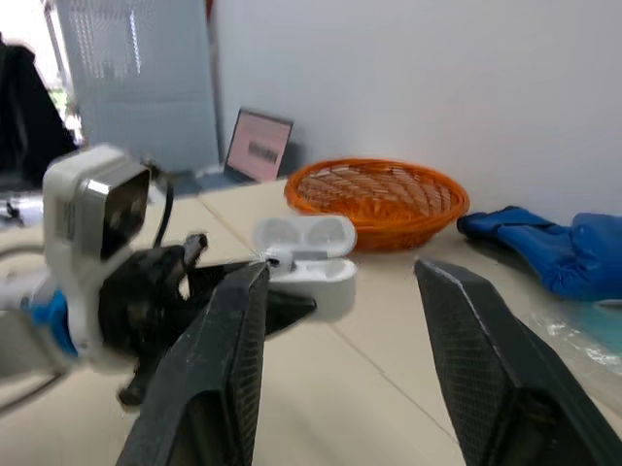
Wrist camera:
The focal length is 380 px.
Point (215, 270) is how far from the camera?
It's 216 millimeters away.
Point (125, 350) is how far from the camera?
It's 190 millimeters away.
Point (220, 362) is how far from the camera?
It's 61 millimeters away.
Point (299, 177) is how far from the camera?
It's 622 millimeters away.
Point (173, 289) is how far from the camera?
It's 195 millimeters away.
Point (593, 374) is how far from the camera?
It's 336 millimeters away.
